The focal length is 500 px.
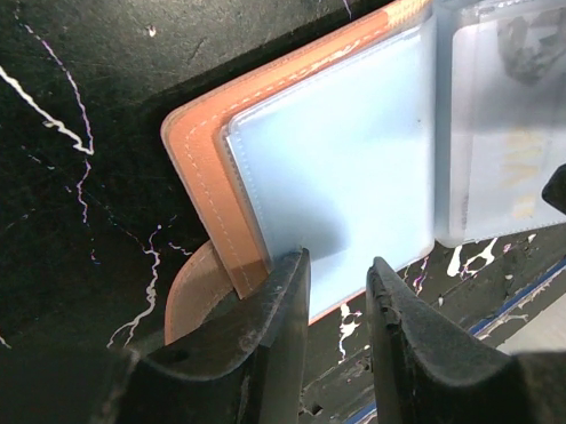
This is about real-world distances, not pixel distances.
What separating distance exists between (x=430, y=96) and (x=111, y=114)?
8.4 centimetres

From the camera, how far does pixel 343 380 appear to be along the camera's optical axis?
234 mm

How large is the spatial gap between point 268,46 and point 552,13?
77 millimetres

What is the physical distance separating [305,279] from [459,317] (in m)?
0.17

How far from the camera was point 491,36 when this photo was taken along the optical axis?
0.404 feet

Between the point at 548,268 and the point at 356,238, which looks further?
the point at 548,268

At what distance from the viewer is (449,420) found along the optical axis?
1.83 inches

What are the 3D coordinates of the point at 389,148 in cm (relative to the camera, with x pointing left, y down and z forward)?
(-3.1, -1.8, 13.9)

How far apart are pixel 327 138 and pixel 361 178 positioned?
22 mm

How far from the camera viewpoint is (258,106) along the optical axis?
4.25 inches

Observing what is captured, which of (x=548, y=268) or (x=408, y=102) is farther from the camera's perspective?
(x=548, y=268)

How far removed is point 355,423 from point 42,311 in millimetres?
205

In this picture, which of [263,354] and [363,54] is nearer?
[263,354]

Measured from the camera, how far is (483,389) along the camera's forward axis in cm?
3.9

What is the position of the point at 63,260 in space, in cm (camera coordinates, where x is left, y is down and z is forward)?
(4.7, 1.0, 11.3)

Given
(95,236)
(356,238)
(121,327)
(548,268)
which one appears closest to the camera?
(95,236)

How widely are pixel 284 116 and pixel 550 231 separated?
0.791 feet

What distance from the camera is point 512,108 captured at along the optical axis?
14.1 centimetres

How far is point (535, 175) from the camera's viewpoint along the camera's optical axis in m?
0.16

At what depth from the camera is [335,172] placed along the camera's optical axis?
13.3cm

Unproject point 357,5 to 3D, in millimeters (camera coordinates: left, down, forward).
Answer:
(-18, -49, 114)

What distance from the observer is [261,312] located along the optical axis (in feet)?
0.32

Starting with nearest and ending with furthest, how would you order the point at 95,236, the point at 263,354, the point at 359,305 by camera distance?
the point at 263,354, the point at 95,236, the point at 359,305
